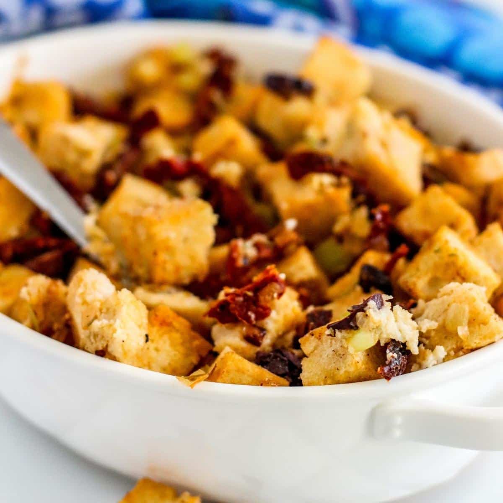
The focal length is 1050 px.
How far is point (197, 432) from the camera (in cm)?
22.5
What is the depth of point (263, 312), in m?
0.243
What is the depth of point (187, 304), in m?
0.255
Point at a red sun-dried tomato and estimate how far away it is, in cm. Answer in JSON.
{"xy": [250, 299], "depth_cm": 24.5}
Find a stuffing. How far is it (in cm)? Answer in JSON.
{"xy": [158, 232], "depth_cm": 26.2}
